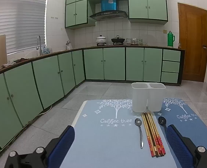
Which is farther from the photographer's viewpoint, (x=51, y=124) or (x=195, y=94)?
(x=195, y=94)

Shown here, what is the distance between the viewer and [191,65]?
2.179 metres

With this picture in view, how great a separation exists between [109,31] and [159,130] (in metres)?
2.699

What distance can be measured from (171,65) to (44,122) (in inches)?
92.74

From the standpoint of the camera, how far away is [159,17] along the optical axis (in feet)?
5.762

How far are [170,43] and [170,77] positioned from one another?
695mm

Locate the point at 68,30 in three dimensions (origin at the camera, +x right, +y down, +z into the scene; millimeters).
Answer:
(-962, -1381, 2624)

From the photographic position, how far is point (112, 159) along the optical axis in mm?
276

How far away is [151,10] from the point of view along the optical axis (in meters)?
1.753

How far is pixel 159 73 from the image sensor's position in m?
2.058

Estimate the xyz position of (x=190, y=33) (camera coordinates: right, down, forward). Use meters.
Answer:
(2.030, -1.296, 1.933)

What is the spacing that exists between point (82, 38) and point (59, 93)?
1.805 m

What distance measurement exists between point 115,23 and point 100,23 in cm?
37.3

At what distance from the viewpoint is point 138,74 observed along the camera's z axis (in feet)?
7.290

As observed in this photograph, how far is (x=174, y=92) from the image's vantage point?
174.1 centimetres

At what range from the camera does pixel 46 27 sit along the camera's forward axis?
6.320 feet

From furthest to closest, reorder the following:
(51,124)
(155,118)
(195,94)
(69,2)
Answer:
(69,2)
(195,94)
(51,124)
(155,118)

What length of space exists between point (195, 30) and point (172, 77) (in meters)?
1.456

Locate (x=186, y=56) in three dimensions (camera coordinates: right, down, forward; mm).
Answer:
(1987, -726, 2167)

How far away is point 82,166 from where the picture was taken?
258mm

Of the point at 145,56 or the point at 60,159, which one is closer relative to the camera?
the point at 60,159

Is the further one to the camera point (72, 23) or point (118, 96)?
point (72, 23)

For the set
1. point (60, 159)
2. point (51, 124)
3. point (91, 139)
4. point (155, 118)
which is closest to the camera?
point (60, 159)
